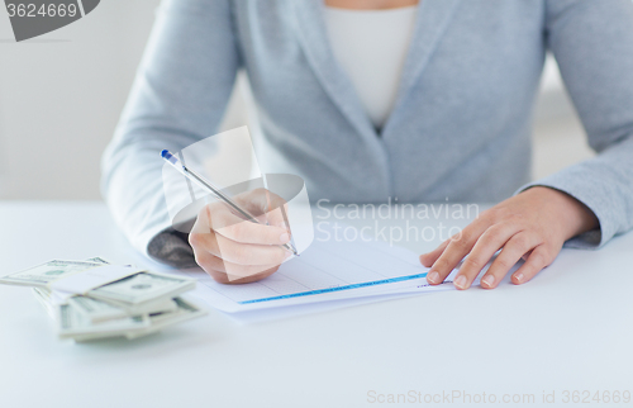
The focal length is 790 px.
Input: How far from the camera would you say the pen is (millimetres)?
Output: 599
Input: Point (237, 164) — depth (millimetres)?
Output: 624
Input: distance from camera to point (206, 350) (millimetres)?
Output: 555
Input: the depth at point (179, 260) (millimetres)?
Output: 703
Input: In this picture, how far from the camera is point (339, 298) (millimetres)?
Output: 621
